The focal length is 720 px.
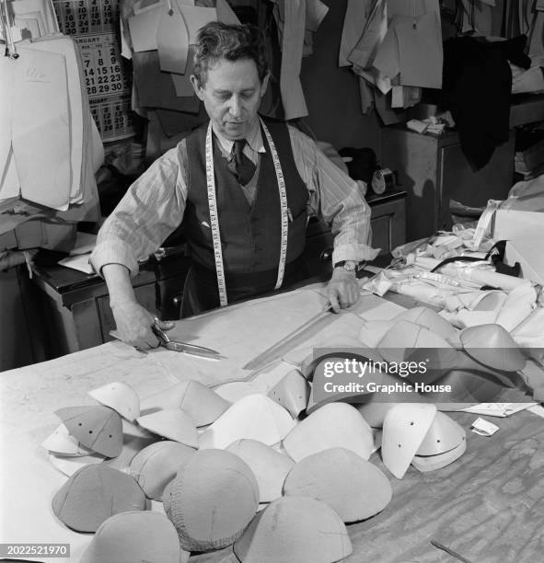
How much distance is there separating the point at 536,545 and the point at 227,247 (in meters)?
1.38

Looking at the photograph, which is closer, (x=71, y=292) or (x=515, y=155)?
(x=71, y=292)

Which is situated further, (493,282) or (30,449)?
(493,282)

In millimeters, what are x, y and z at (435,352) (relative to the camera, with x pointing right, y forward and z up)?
(356, 1564, -155)

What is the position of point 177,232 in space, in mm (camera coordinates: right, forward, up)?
(-387, 2939, 201)

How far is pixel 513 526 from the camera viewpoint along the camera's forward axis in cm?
124

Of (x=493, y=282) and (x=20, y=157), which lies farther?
(x=20, y=157)

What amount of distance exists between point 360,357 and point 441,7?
341cm

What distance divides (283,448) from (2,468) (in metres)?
0.56

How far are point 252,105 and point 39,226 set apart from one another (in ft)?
3.56

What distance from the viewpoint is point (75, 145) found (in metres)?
2.77

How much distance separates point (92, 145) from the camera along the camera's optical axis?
9.40 feet

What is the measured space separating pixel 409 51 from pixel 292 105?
83 centimetres

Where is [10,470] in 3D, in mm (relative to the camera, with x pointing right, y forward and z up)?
(-519, 1429, -376)

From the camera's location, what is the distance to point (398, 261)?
7.57ft

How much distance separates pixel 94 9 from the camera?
119 inches

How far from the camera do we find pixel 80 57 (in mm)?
2773

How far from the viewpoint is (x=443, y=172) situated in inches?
164

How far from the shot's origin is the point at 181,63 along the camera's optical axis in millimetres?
3082

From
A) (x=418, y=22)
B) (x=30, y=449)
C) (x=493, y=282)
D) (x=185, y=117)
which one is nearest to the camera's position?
(x=30, y=449)

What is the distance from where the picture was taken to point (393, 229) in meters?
3.82

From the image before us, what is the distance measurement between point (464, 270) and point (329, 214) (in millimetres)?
517

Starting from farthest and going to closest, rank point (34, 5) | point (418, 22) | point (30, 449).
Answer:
point (418, 22), point (34, 5), point (30, 449)
